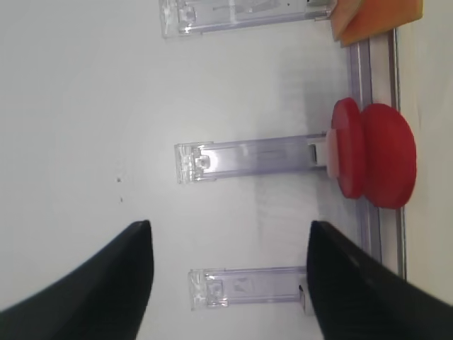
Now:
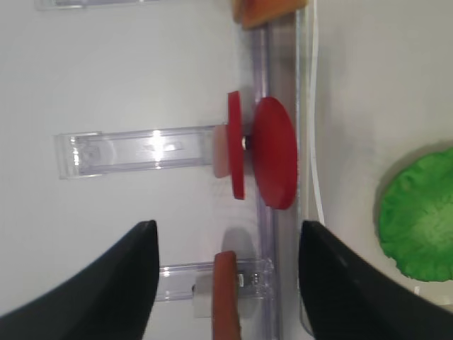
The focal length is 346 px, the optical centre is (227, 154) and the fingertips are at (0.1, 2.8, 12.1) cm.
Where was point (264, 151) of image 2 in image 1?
[375, 153]
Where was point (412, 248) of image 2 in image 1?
out of view
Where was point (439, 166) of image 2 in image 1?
out of view
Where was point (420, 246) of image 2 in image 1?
out of view
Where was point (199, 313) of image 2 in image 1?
[308, 312]
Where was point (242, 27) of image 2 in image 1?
[340, 44]
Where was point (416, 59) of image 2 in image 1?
out of view
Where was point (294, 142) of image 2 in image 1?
[414, 140]
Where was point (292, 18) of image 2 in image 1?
[391, 34]
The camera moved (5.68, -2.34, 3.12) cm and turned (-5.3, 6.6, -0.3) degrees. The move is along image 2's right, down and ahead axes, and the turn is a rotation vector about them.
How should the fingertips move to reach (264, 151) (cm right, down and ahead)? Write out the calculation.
Match in image 1: (375, 153)
Lens distortion: small
With the camera's turn undone = (375, 153) rotated by (5.3, -6.6, 0.3) degrees = (330, 122)
Shift in x = 330 - 264 = 66 px
Pixels from centre = 330 - 227 = 103 px
Depth = (focal length · move right - pixels from centre · move ahead) / shift = (346 · 5.68 - 103 · 3.12) / 66 = (1965.28 - 321.36) / 66 = 1643.92 / 66 = 24.9 cm
Right of the camera = (x - centre x) · depth / focal length = (264 - 227) · 24.9 / 346 = 2.7 cm
Down from the camera = (y - centre y) · depth / focal length = (151 - 154) · 24.9 / 346 = -0.2 cm
From the fingertips = (right, down, depth) - fingertips = (2.7, -0.2, 24.9) - (0.1, 2.8, 12.1) = (2.6, -3.0, 12.8) cm
Would closing now pinch that exact spot? no
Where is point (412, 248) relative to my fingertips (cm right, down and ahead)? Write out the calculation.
Match in image 1: out of view, so can't triangulate
Estimated depth ≈ 29.9 cm
Right of the camera ≈ 15.8 cm
Down from the camera ≈ 8.0 cm
From the fingertips = (right, down, depth) - fingertips = (15.8, 8.0, 29.9) - (0.1, 2.8, 12.1) = (15.7, 5.2, 17.8) cm
Would closing now pinch that exact spot? no
